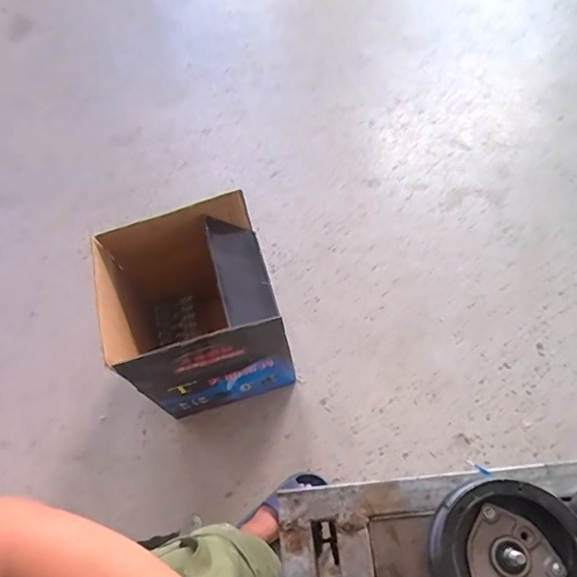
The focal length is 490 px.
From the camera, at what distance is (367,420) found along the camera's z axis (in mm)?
1374

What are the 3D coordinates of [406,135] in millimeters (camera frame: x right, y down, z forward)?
(466, -603, 1944)

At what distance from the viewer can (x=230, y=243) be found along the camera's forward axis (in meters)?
1.258

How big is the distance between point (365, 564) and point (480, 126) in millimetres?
1819

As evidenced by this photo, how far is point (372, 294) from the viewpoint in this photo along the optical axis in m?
1.569

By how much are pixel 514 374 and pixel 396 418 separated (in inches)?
14.66

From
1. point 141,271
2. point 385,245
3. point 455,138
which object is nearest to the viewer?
point 141,271

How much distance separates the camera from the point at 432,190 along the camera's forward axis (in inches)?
69.97

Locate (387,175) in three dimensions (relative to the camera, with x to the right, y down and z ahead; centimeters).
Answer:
(36.4, -41.7, 181.8)

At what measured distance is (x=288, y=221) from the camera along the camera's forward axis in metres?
1.705

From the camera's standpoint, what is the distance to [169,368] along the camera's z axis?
1095 mm

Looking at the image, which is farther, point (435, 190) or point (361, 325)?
point (435, 190)

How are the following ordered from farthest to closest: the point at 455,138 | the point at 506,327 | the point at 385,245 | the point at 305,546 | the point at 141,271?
the point at 455,138
the point at 385,245
the point at 506,327
the point at 141,271
the point at 305,546

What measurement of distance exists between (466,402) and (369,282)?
1.512 ft

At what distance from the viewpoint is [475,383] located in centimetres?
140.9

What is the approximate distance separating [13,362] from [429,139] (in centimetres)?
166.4

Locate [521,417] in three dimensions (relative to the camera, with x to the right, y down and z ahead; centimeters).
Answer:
(64.0, 35.6, 135.7)

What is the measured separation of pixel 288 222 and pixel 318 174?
253 millimetres

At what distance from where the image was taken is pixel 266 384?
1358mm

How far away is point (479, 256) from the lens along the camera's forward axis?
5.279 feet

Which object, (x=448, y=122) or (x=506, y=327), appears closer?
(x=506, y=327)

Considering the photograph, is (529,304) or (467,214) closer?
(529,304)

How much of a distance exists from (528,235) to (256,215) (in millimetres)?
916
